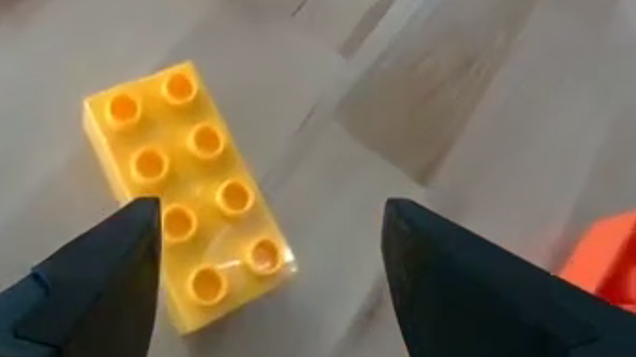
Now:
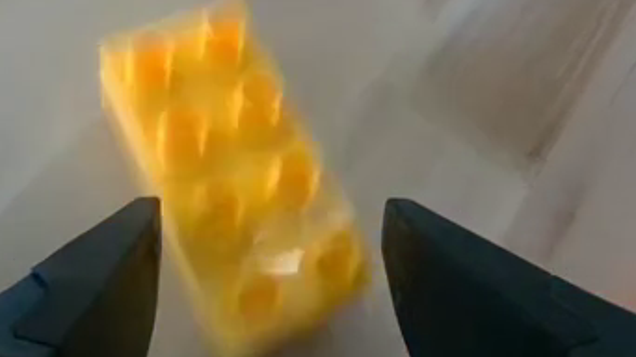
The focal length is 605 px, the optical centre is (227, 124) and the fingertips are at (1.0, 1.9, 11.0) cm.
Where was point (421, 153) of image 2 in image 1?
[339, 173]
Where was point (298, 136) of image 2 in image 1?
[239, 165]
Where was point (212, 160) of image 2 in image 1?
[174, 184]
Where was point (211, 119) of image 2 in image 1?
[172, 153]
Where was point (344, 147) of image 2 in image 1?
[277, 168]
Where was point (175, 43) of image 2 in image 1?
[144, 95]
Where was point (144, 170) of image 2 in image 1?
[118, 191]
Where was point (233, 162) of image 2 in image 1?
[189, 185]
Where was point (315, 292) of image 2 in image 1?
[251, 281]
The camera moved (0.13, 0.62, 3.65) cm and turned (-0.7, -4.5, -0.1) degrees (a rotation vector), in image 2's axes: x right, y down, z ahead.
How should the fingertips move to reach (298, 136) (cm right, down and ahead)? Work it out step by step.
Same point in image 1: (239, 165)
Lens distortion: small
With the camera's turn undone = (239, 165) rotated by (0.7, 4.5, 0.1) degrees = (287, 158)
Disparity in y = 158 - 136 = 22 px
Pixels from centre = 158 - 124 = 34 px
Depth = (focal length × move down - pixels from centre × move ahead) / disparity = (605 × 0.62 - 34 × 3.65) / 22 = (375.1 - 124.1) / 22 = 251 / 22 = 11.4 cm
Right of the camera = (x - centre x) × depth / focal length = (298 - 227) × 11.4 / 605 = 1.3 cm
Down from the camera = (y - centre y) × depth / focal length = (136 - 124) × 11.4 / 605 = 0.2 cm
From the fingertips = (right, down, depth) - fingertips = (1.3, 0.2, 11.4) - (1.0, 1.9, 11.0) = (0.3, -1.7, 0.4) cm
If I closed now, would that point be between the fingertips? maybe
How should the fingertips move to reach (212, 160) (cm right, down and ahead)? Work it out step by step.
Same point in image 1: (174, 184)
Lens distortion: small
With the camera's turn undone = (174, 184) rotated by (0.7, 4.5, 0.1) degrees = (222, 176)
Disparity in y = 176 - 160 = 16 px
Pixels from centre = 176 - 124 = 52 px
Depth = (focal length × move down - pixels from centre × move ahead) / disparity = (605 × 0.62 - 52 × 3.65) / 16 = (375.1 - 189.8) / 16 = 185.3 / 16 = 11.6 cm
Right of the camera = (x - centre x) × depth / focal length = (212 - 227) × 11.6 / 605 = -0.3 cm
Down from the camera = (y - centre y) × depth / focal length = (160 - 124) × 11.6 / 605 = 0.7 cm
From the fingertips = (right, down, depth) - fingertips = (-0.3, 0.7, 11.6) - (1.0, 1.9, 11.0) = (-1.3, -1.2, 0.6) cm
If I closed now, would that point be between the fingertips? maybe
